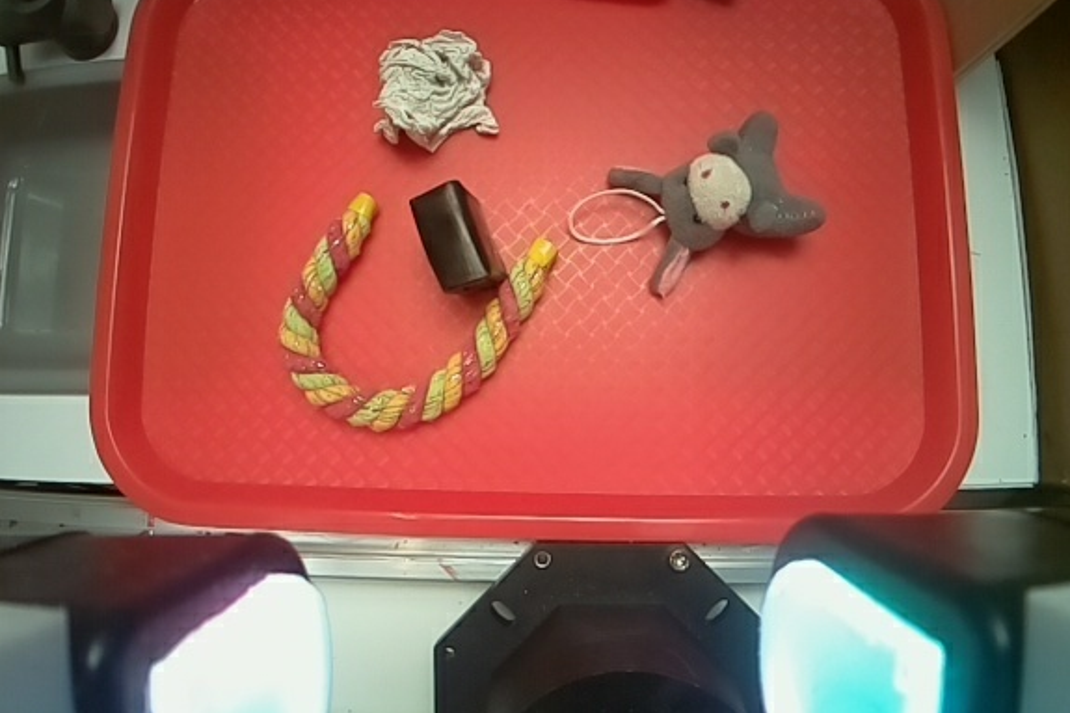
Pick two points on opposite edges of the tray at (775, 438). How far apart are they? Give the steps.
Physical size ~ 40.9 cm
Edge pixels: (108, 217), (964, 237)
Apparent size = sqrt((964 - 108)**2 + (237 - 217)**2) = 856 px
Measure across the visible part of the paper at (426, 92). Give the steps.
Physical size ~ 5.4 cm
Edge pixels: (376, 99), (489, 84)
Apparent size = sqrt((489 - 376)**2 + (99 - 84)**2) = 114 px
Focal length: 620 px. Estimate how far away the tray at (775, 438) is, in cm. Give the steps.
Depth = focal length * physical size / apparent size = 620 * 40.9 / 856 = 29.6 cm
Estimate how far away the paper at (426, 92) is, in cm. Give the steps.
Depth = focal length * physical size / apparent size = 620 * 5.4 / 114 = 29.4 cm
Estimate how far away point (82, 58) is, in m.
0.31
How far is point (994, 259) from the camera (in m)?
0.30
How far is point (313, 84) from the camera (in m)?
0.30
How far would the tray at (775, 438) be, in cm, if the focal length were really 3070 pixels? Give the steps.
Depth = focal length * physical size / apparent size = 3070 * 40.9 / 856 = 146.7 cm
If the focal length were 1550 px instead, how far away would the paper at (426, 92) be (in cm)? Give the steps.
Depth = focal length * physical size / apparent size = 1550 * 5.4 / 114 = 73.4 cm
